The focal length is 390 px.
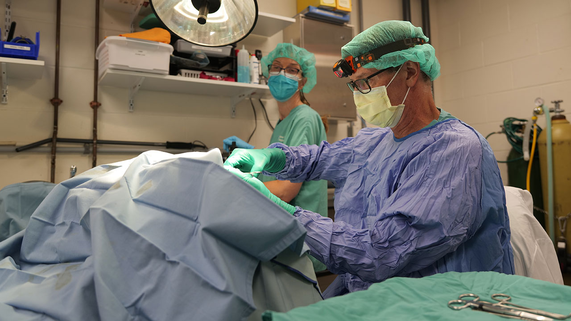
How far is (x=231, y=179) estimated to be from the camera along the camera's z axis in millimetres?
590

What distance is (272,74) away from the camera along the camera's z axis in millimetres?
2234

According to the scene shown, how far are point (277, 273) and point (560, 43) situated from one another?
321cm

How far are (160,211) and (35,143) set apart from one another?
6.48 ft

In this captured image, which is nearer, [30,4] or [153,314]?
[153,314]

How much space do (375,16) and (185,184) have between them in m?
3.25

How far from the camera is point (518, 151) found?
2.99m

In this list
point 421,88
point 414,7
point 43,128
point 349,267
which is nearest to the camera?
point 349,267

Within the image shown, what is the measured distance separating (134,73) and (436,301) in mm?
1980

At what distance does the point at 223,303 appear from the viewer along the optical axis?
51 centimetres

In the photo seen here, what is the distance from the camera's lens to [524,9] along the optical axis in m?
3.10

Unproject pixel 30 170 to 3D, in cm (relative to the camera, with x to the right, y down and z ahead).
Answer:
(-144, 6, 221)

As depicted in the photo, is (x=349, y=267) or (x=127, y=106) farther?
(x=127, y=106)

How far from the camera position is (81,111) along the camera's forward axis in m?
2.32

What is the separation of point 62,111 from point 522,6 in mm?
3419

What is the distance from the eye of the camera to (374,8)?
3443 mm

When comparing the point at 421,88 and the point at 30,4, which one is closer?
the point at 421,88

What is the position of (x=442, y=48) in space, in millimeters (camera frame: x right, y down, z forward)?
(1496, -1066, 3738)

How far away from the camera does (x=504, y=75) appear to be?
10.6 ft

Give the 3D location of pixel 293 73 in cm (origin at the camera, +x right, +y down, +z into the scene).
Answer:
(4, -49, 221)

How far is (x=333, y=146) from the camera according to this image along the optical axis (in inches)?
57.2

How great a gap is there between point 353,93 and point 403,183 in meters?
0.41

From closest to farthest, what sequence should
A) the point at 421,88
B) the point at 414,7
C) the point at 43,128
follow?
the point at 421,88
the point at 43,128
the point at 414,7
